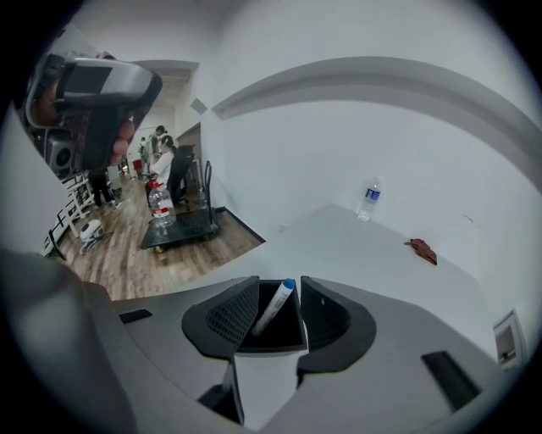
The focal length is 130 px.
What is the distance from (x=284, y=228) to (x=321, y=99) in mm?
871

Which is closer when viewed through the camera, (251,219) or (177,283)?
(177,283)

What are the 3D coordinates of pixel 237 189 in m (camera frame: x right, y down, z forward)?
(-0.371, -0.275, 1.337)

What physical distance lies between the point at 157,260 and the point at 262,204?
3.787ft

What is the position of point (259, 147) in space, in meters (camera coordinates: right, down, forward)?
(-0.096, -0.527, 0.922)

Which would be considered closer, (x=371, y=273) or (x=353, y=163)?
(x=371, y=273)

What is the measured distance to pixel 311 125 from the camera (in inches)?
23.68

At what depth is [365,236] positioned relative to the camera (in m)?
0.428

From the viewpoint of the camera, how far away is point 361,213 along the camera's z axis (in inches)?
21.69

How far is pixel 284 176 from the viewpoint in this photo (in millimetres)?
849

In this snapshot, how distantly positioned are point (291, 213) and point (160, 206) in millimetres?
1275

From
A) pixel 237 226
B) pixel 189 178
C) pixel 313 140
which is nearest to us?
pixel 313 140

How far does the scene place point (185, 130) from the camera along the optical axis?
7.474ft

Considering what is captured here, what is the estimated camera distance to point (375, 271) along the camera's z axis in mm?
296

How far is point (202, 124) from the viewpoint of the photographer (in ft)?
3.956

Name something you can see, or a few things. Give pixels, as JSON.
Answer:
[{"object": "blue cap", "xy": [274, 308]}, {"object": "pen holder", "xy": [288, 330]}]

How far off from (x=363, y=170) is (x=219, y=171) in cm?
144.8

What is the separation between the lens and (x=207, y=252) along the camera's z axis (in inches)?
43.14
